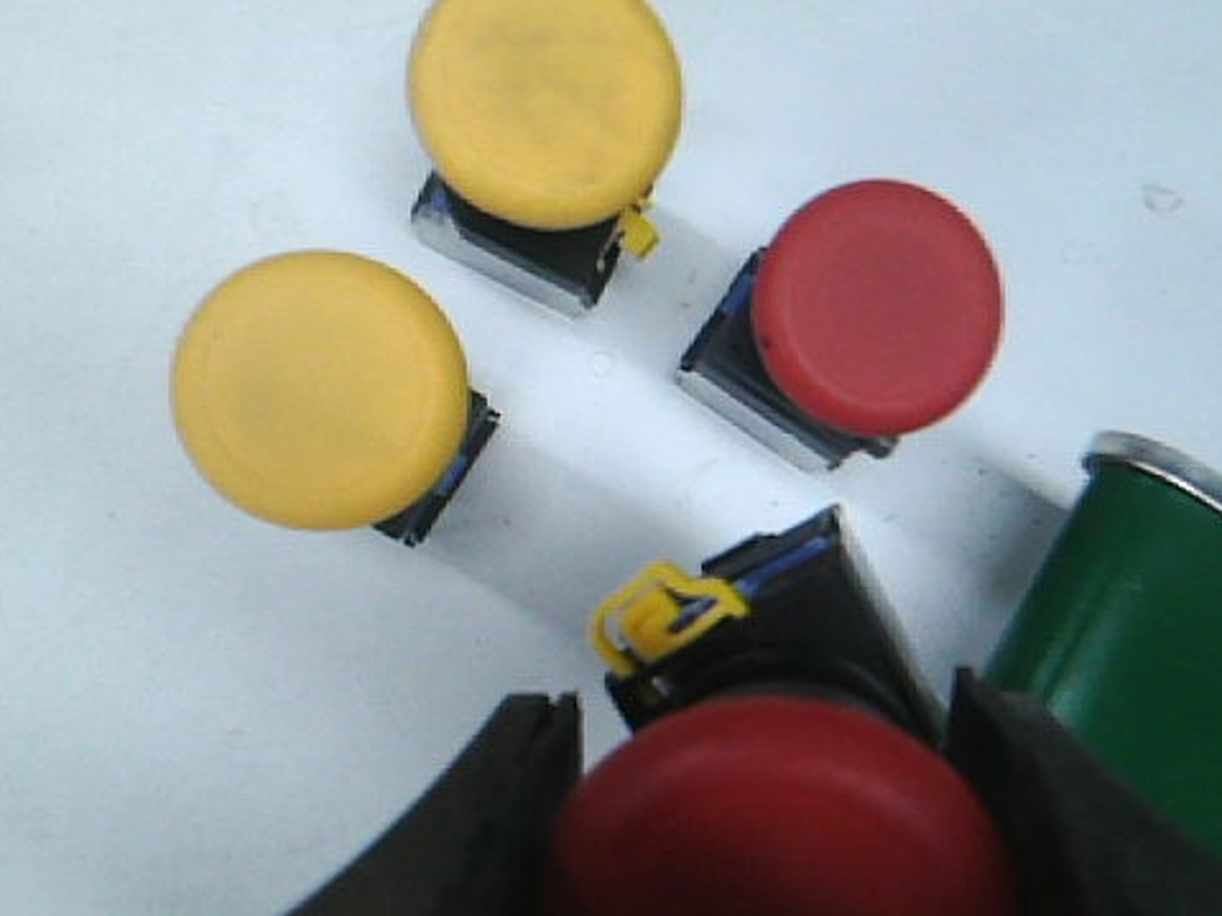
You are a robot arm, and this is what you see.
| the red button at [878, 281] physical width | 0.038 m. |
